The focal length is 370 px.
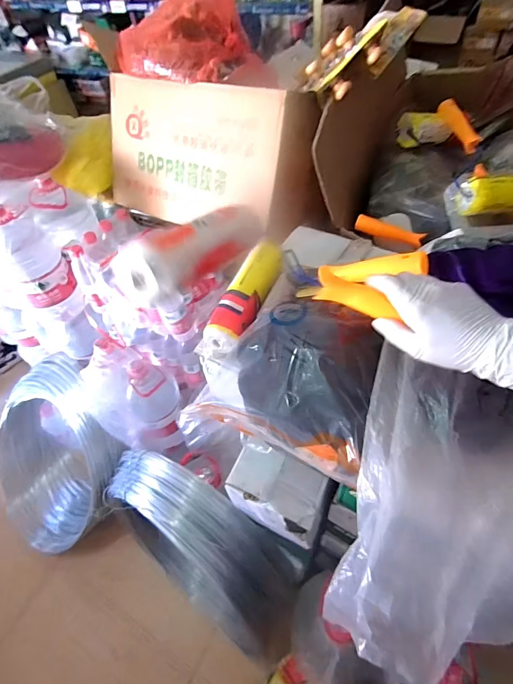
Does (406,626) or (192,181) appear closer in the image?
(406,626)

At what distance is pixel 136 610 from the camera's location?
1256mm

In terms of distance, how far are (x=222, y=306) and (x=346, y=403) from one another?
10.38 inches

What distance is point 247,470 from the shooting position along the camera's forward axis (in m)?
0.715

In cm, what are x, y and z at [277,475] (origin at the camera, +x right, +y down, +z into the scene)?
(4.0, 25.1, 70.4)

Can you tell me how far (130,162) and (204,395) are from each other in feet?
2.421

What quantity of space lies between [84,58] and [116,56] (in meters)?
1.557

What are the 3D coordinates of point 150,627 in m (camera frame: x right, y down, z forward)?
(-0.343, 0.924, 1.210)

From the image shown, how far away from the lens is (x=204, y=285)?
1.021 m

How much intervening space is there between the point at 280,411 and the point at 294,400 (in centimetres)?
2.3

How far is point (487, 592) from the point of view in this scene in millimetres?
390

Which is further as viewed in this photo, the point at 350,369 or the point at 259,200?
the point at 259,200

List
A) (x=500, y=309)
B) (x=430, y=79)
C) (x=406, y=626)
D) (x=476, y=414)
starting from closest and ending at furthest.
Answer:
(x=406, y=626) < (x=476, y=414) < (x=500, y=309) < (x=430, y=79)

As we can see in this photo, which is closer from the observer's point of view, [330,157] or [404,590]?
[404,590]

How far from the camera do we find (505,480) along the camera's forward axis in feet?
1.311

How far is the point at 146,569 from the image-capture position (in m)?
1.320

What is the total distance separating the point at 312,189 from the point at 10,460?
138.5 centimetres

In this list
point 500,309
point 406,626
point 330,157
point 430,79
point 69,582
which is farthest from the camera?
point 69,582

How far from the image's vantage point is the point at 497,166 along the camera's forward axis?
925 millimetres

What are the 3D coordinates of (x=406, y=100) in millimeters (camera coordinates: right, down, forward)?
(389, -628, 972)

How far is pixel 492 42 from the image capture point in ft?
4.016

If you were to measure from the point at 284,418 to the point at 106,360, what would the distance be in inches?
28.46

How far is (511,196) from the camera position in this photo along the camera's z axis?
0.726 m
